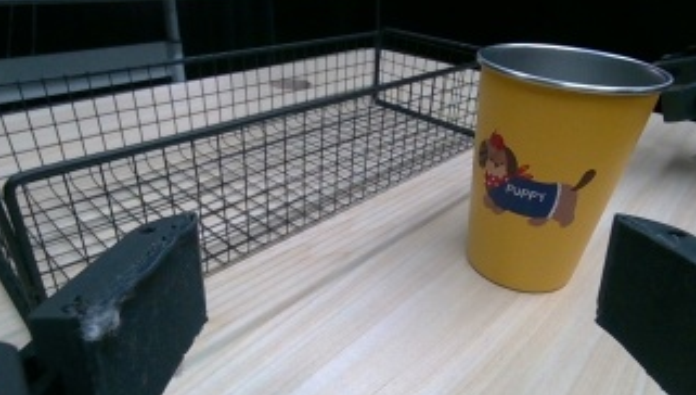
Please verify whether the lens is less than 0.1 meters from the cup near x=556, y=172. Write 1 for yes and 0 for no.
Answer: 0
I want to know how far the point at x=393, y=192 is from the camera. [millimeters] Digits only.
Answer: 337
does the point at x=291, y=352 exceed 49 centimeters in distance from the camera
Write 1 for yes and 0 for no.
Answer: 0
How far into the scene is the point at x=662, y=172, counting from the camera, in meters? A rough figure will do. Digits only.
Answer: 0.38
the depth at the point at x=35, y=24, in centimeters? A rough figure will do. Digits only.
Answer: 190
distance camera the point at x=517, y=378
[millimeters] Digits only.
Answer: 195
